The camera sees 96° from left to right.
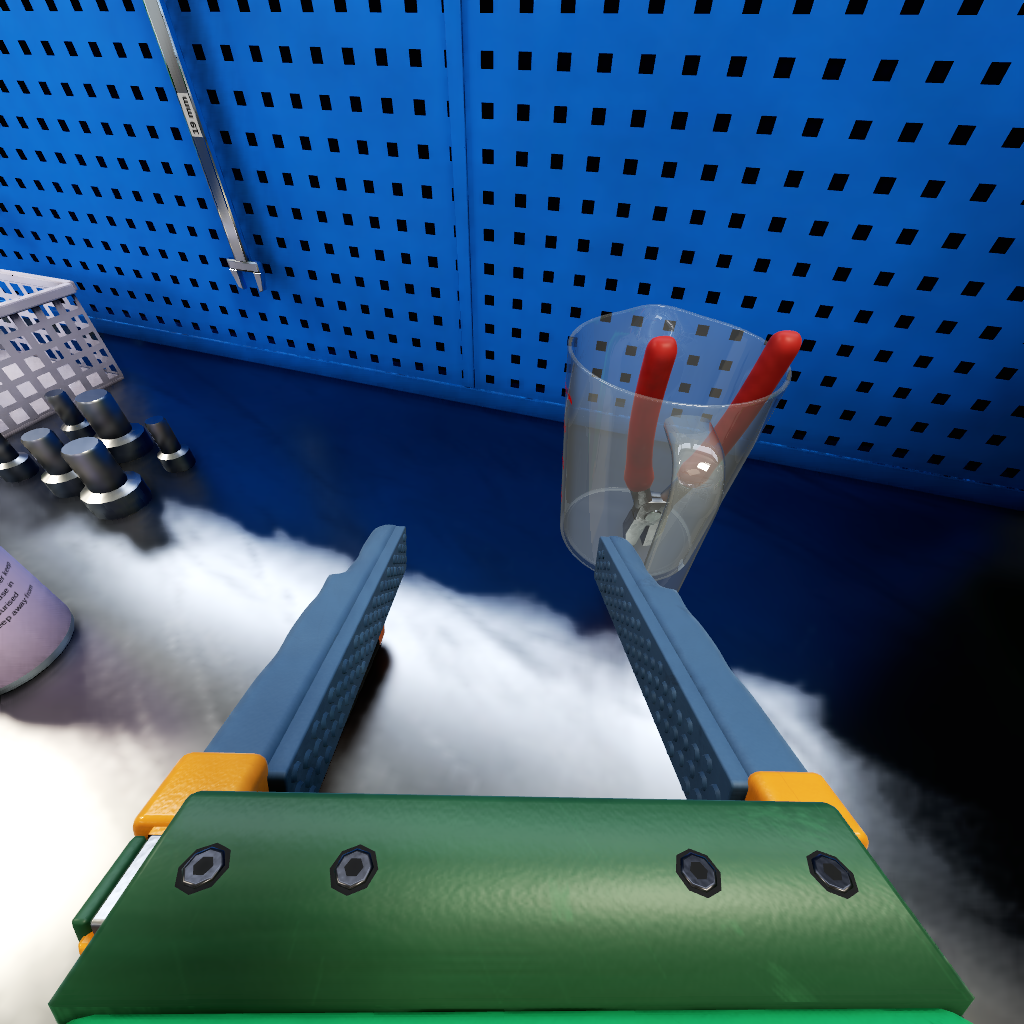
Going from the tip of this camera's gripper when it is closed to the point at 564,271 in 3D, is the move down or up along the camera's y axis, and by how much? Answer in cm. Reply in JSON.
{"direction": "up", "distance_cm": 21.0}

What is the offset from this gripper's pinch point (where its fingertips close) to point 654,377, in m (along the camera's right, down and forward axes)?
(0.069, -0.076, 0.042)

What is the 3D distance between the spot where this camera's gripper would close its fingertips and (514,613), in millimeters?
142

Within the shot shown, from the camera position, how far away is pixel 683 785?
88mm

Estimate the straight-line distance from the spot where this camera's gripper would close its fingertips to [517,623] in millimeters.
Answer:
139

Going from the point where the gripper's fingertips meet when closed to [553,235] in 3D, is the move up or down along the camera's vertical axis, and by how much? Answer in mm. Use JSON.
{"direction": "up", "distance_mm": 230}

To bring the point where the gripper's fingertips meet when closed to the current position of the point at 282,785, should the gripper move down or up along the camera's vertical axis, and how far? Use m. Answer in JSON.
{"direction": "down", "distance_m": 0.027}

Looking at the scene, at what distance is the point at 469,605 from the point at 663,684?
213 mm

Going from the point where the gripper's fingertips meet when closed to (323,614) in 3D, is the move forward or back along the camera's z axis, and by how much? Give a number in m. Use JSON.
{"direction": "back", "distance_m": 0.060}

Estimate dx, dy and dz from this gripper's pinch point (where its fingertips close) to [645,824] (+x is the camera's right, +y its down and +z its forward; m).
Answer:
(0.019, 0.023, -0.113)

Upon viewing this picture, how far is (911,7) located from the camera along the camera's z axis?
252 millimetres

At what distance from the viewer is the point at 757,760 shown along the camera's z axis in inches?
3.01

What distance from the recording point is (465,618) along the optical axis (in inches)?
11.64

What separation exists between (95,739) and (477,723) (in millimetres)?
197

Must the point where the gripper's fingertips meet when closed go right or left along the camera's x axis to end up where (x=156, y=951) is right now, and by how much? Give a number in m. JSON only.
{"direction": "left", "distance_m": 0.028}

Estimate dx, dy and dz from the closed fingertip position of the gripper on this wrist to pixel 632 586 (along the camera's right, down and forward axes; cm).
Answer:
(3.8, 0.7, -3.6)

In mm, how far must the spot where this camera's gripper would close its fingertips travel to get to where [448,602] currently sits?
149

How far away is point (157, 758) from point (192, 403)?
0.371m

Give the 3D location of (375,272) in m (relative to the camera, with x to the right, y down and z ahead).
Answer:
(-0.126, -0.221, 0.424)

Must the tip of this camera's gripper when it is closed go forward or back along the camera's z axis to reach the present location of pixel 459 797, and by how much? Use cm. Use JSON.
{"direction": "back", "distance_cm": 11.1}
